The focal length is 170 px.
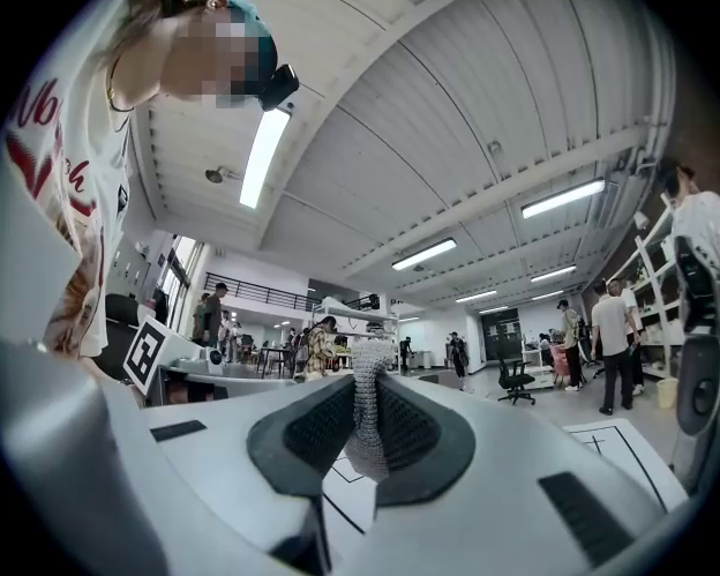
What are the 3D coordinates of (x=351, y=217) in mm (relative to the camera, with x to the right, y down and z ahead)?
(-135, -1071, 2537)

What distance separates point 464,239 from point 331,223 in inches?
94.24

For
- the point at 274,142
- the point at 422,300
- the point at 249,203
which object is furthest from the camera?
the point at 422,300

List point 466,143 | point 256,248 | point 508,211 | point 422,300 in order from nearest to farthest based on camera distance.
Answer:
1. point 466,143
2. point 508,211
3. point 256,248
4. point 422,300

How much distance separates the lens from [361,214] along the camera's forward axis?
8.081ft

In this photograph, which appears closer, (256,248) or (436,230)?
(436,230)

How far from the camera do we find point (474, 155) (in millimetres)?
1404

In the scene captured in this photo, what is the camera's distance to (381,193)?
2090 mm

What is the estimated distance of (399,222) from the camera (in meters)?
2.596

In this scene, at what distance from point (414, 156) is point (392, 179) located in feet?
1.264

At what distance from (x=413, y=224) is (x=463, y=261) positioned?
1.878 meters

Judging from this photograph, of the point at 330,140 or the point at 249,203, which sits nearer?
the point at 330,140

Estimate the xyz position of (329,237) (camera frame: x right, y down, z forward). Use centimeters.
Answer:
(-54.8, -90.7, 302.2)

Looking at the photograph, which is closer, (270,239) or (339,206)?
(339,206)

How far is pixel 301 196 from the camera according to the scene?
2150 millimetres

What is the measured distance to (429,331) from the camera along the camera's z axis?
507.5 cm

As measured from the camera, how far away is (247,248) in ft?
9.475

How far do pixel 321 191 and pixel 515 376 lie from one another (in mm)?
4120

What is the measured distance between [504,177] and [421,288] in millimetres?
3403

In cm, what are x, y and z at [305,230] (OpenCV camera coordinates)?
(-93.9, -98.6, 283.2)

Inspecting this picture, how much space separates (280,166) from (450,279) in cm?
440.5

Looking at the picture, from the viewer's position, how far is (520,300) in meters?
4.385

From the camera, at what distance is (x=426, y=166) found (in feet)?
5.439
